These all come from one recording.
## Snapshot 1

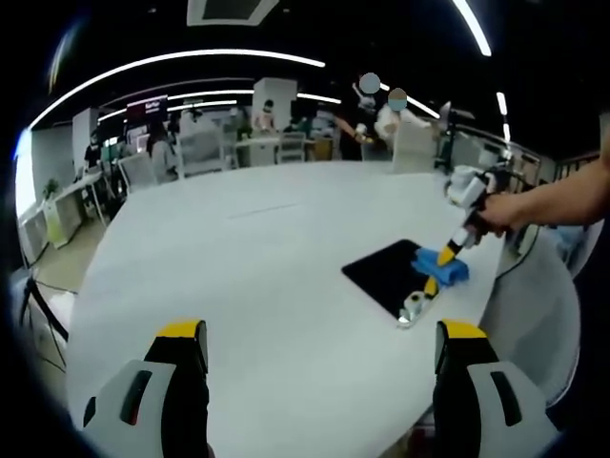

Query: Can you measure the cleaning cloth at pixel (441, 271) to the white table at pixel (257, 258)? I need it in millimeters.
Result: About 370 mm, straight-line.
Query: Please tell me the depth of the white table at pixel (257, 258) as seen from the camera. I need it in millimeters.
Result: It's about 390 mm away.
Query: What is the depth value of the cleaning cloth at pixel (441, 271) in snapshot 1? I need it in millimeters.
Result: Maybe 340 mm.
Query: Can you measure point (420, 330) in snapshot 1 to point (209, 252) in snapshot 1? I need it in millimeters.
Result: I get 426 mm.
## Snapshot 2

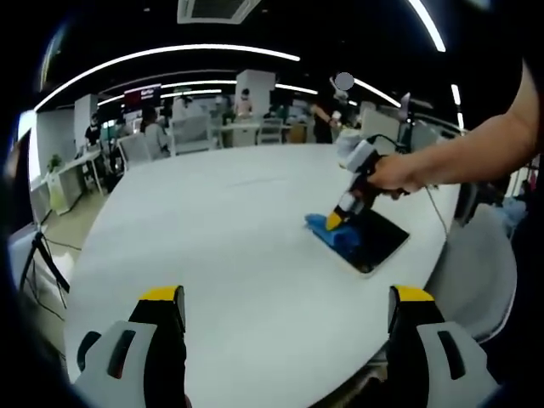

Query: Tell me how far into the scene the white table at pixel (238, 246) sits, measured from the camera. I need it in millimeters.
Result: The depth is 341 mm.
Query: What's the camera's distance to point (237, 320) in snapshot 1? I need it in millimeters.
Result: Depth: 258 mm.
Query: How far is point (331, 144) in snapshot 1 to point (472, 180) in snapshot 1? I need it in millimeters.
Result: Roughly 4375 mm.
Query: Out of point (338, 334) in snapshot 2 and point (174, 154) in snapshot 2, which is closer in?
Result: Point (338, 334) in snapshot 2, it seems.
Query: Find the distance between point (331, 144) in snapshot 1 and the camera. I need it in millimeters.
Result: About 4239 mm.
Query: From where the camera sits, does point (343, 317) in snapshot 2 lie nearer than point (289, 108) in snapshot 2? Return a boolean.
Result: true
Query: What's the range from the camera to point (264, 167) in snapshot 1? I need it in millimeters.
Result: About 1137 mm from the camera.
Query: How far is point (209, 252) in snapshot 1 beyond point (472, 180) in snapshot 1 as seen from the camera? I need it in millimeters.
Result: by 102 mm
